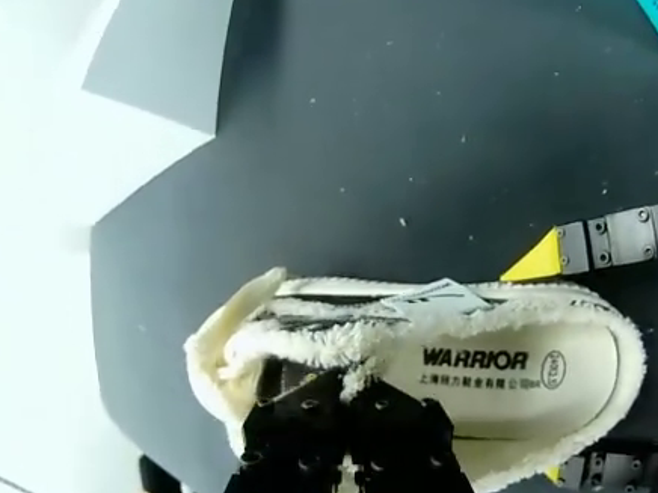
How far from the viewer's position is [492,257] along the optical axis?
15.2 cm

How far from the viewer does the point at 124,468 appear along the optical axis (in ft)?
3.039

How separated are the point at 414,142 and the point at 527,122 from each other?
0.069 m

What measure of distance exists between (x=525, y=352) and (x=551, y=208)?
0.076 meters

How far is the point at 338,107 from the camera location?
0.672 ft

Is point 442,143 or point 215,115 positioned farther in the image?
point 215,115

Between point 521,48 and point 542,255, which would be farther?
point 521,48

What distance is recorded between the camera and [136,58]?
19.7 centimetres

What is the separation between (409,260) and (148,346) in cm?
30.3

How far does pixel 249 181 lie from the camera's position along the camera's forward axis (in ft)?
0.787

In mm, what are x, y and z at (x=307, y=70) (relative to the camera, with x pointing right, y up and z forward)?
(-18, 138, 222)

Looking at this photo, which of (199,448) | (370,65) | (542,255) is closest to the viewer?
(542,255)

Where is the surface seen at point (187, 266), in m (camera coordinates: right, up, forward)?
(-0.130, -0.017, 0.273)

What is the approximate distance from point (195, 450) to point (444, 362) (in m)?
0.283

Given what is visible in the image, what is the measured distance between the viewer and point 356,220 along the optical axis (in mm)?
193

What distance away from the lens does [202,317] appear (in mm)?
258

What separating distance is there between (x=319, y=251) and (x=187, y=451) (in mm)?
276

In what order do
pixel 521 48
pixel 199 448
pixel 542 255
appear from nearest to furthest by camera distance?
1. pixel 542 255
2. pixel 521 48
3. pixel 199 448

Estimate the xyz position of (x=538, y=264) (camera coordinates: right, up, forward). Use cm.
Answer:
(9.0, -0.7, 11.6)

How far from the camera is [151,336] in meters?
0.305

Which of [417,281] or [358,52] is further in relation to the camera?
[358,52]

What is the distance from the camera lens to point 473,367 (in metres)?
0.130

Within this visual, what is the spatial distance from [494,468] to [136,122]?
325 millimetres
